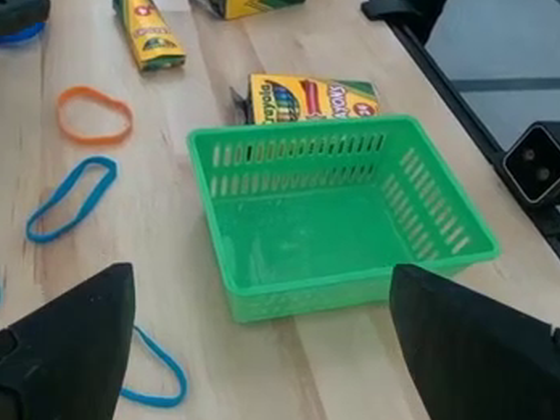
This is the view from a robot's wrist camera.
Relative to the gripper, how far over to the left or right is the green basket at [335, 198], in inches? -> 3 in to the right
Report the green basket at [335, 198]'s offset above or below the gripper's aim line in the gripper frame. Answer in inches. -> 3 in down
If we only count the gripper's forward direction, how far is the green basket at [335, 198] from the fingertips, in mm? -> 244 mm
